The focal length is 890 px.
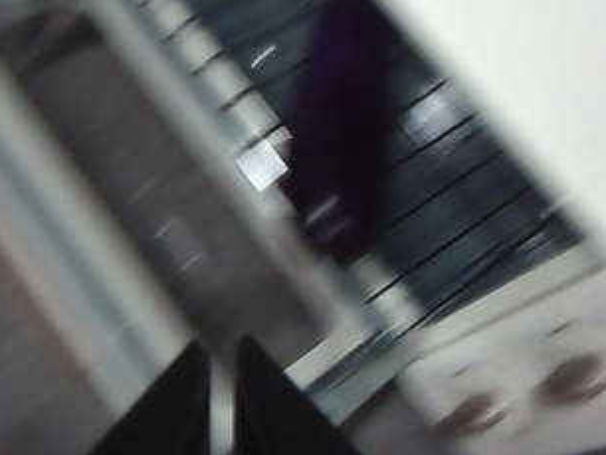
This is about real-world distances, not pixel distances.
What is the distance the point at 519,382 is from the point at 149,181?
0.723 feet

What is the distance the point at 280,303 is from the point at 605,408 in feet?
0.597

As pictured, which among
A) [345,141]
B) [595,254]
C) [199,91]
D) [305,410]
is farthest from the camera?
[199,91]

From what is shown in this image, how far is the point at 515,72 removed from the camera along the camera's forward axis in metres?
0.343

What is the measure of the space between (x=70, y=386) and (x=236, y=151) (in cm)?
15.4

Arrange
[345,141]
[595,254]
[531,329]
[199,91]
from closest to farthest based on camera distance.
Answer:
[595,254] → [531,329] → [345,141] → [199,91]

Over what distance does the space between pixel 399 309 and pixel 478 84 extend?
0.153 meters

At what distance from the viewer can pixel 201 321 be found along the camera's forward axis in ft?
1.563

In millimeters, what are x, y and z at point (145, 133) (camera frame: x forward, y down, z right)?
(504, -54, -90)

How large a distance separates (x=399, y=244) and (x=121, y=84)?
19.0cm

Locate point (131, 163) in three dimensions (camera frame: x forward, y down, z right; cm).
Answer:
(49.4, -3.6, -9.6)

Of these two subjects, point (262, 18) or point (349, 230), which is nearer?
point (349, 230)

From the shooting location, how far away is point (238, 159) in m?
0.494

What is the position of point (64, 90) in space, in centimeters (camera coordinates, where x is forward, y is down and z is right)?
(49.4, -7.8, -13.6)

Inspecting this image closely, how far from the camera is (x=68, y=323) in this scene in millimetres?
446

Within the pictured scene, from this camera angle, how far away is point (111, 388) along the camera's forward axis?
443mm

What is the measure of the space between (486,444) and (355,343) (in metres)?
0.088

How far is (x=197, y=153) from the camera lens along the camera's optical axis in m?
0.513

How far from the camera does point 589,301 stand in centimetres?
35.1

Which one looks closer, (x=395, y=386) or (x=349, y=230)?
(x=349, y=230)

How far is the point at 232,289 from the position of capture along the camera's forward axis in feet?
1.607

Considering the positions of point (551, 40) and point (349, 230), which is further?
point (349, 230)

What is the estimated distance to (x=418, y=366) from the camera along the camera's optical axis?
46.4cm
